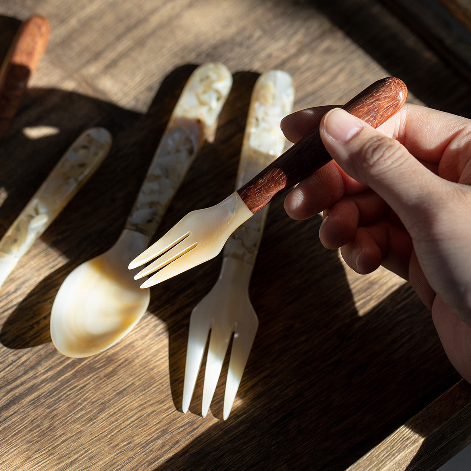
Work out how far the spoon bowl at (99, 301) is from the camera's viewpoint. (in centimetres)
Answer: I'd estimate 29.6 cm.
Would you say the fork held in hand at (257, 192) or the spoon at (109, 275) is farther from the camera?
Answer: The spoon is farther.
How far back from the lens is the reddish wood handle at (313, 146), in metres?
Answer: That's 0.258 m.
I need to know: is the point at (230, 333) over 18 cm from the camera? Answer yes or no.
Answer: Yes.
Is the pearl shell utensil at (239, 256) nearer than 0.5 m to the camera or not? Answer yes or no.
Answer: Yes.
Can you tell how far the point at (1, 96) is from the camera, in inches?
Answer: I'd estimate 12.6 in.
